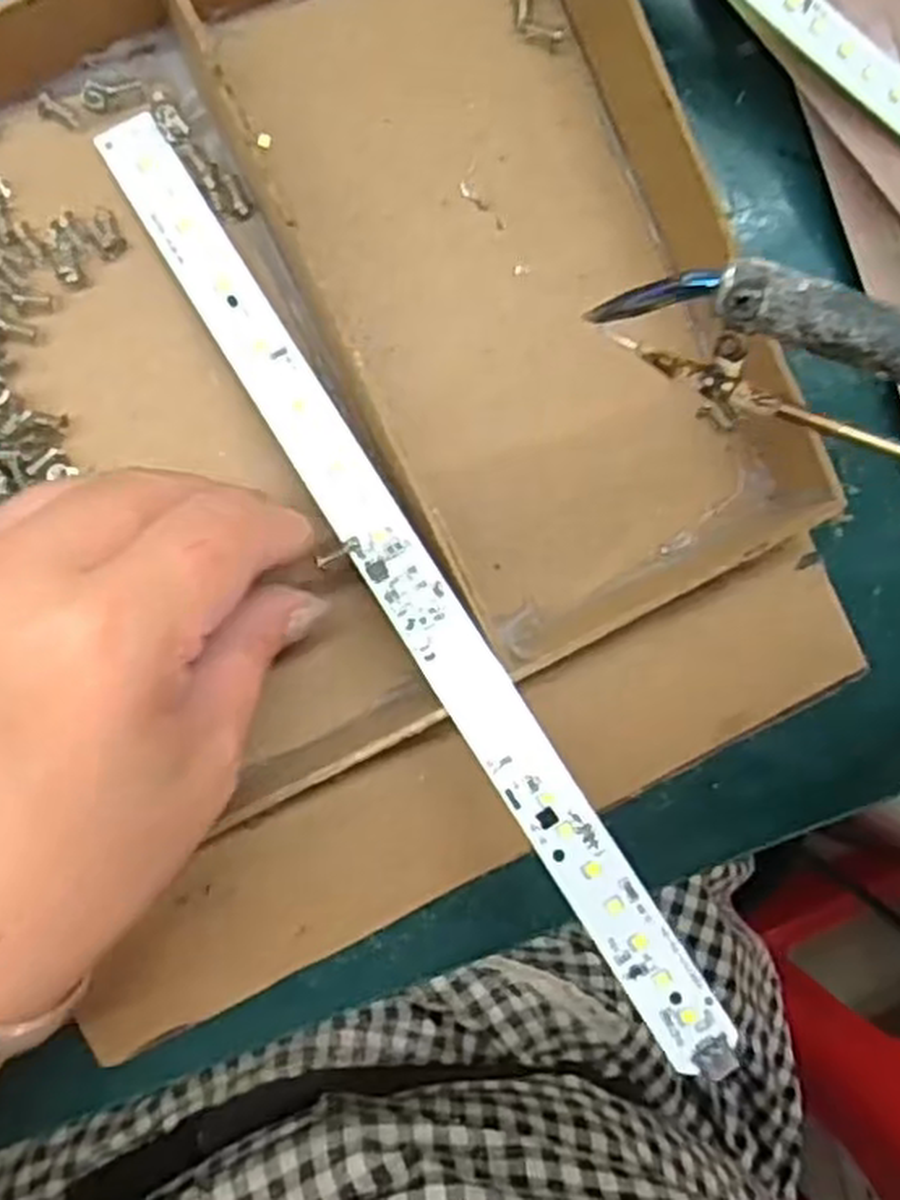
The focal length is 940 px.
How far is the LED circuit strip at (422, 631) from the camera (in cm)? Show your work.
Edge pixels: (119, 127), (720, 1074)
Physical size ~ 28.9 cm
Size in pixels = sqrt((720 - 119)**2 + (1074 - 127)**2) = 1122 px
Distance from the camera = focal length * physical size / size in pixels = 940 * 28.9 / 1122 = 24.2 cm
